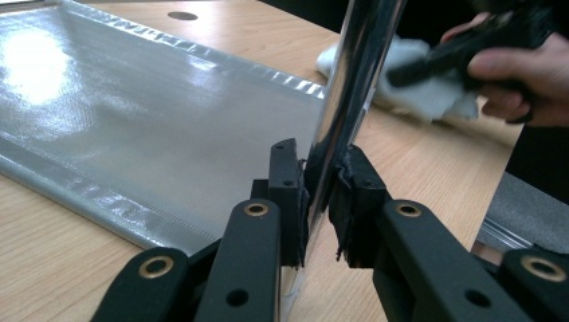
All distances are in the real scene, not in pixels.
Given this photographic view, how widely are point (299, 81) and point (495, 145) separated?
243mm

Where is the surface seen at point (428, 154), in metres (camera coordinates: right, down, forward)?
(0.145, -0.006, 0.292)

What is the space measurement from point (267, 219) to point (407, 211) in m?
0.04

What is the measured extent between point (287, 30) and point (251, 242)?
21.47 inches

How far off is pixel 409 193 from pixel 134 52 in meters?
0.34

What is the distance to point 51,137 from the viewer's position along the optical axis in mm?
214

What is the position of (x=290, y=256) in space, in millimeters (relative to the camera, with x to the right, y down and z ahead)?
(2, 28, 84)

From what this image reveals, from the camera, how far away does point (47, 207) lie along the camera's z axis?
0.557 ft

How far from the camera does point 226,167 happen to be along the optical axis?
22.5 centimetres

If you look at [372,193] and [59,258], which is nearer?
[372,193]

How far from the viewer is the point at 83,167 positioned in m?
0.20

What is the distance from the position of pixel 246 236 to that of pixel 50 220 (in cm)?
16.0

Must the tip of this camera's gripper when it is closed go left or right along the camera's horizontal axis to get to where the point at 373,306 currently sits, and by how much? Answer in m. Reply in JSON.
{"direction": "right", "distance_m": 0.039}

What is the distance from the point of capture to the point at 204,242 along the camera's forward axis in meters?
0.17

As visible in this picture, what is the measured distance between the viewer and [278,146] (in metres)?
0.11

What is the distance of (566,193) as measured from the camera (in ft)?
3.74

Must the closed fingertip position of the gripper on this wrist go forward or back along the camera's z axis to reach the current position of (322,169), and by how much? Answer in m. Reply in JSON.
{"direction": "back", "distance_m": 0.022}

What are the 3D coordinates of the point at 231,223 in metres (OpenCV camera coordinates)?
(-0.013, 0.015, 0.069)

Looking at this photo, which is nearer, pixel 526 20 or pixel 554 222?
pixel 526 20

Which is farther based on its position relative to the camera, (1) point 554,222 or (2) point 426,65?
(1) point 554,222

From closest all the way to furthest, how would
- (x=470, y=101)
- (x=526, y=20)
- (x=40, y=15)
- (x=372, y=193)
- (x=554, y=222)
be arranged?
(x=372, y=193) < (x=526, y=20) < (x=470, y=101) < (x=40, y=15) < (x=554, y=222)

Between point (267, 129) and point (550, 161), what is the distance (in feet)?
4.39

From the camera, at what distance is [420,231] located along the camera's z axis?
0.216ft

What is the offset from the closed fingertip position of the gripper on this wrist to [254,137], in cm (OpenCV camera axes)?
(-3.7, -2.3, 15.0)

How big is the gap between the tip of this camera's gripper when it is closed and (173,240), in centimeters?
10.3

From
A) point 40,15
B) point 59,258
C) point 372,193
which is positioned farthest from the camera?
point 40,15

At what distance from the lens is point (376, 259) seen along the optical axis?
82 mm
